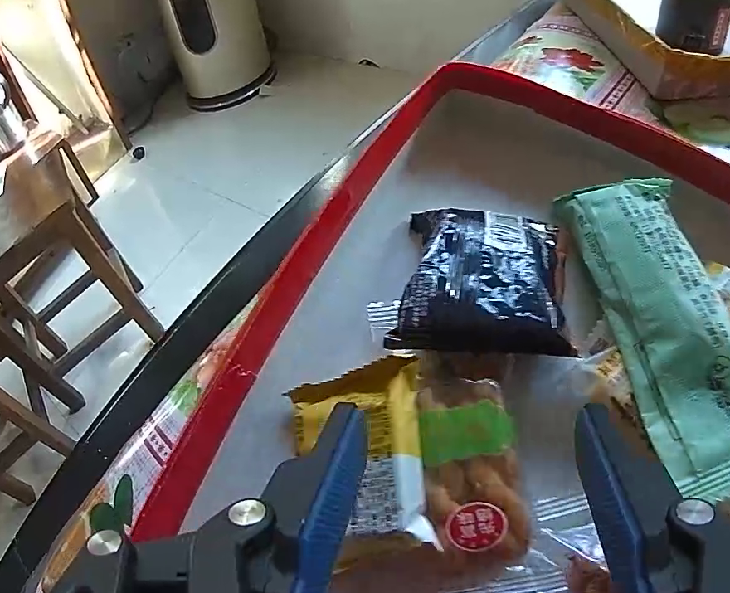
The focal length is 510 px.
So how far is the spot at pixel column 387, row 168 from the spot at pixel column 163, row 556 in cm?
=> Somewhere around 16.4 cm.
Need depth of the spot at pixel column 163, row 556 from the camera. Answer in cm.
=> The depth is 7.6 cm.
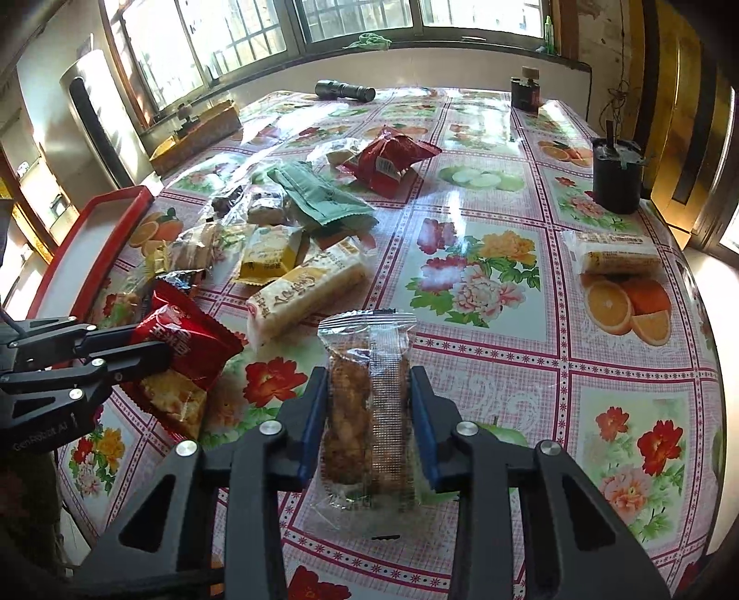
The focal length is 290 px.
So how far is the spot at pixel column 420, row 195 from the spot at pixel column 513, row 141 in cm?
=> Somewhere around 19.2 cm.
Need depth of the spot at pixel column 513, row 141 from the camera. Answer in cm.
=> The depth is 29.0 cm.
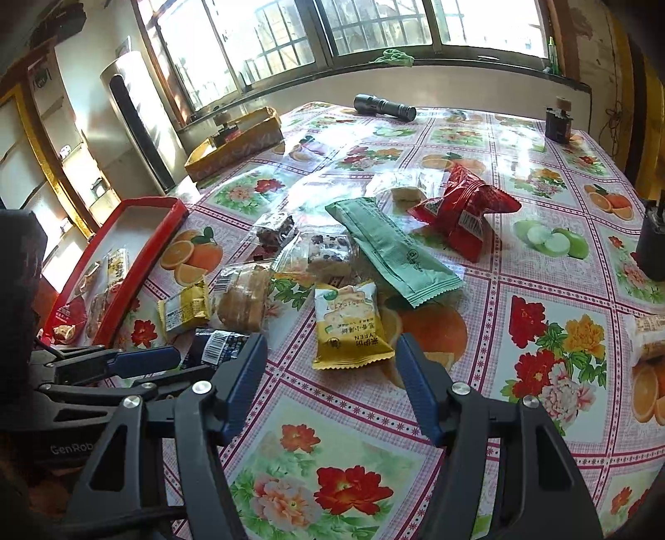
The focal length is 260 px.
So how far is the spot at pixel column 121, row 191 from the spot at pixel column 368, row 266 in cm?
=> Somewhere around 220.1 cm.
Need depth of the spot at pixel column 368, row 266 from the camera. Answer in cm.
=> The depth is 19.5 cm.
